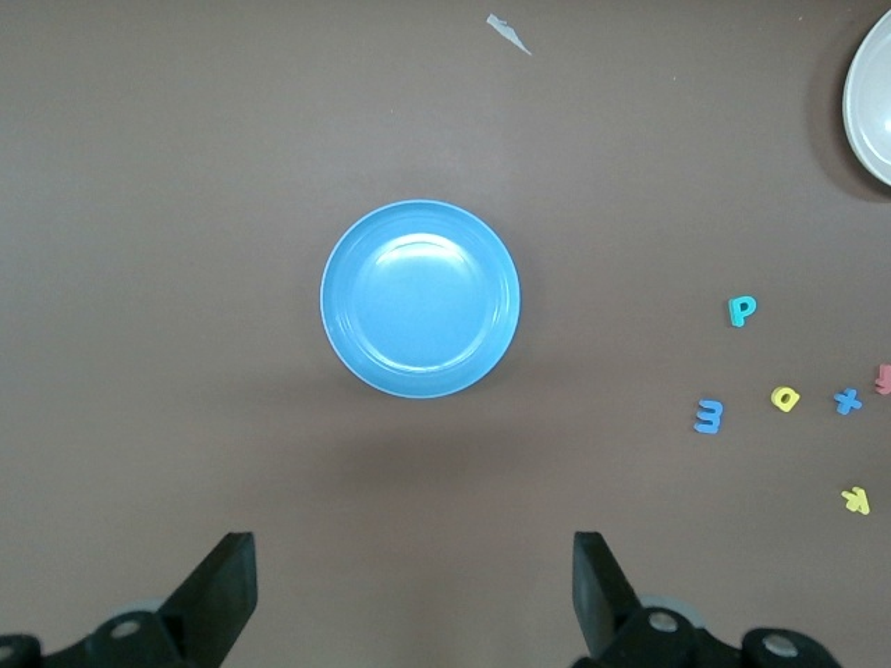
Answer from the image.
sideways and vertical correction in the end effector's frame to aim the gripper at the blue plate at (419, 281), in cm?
Go 2.1 cm left and 8.7 cm up.
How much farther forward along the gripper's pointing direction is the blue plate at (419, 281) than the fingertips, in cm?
About 39.5 cm along the axis.
